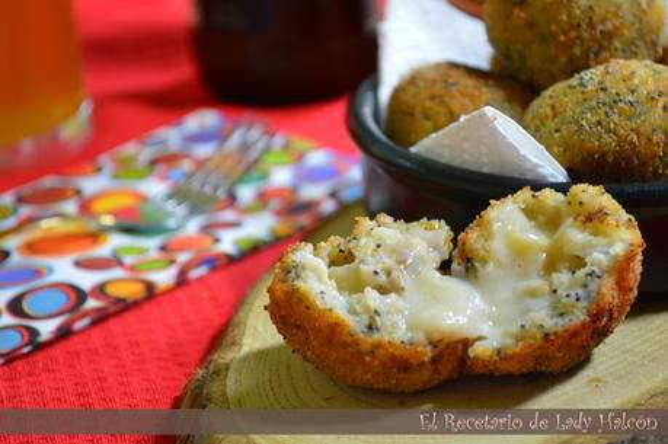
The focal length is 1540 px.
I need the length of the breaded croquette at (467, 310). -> roughly 8.4 cm
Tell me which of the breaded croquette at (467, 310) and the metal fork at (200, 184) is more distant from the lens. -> the metal fork
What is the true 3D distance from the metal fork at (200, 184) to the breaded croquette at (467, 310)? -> roughly 16.8 cm
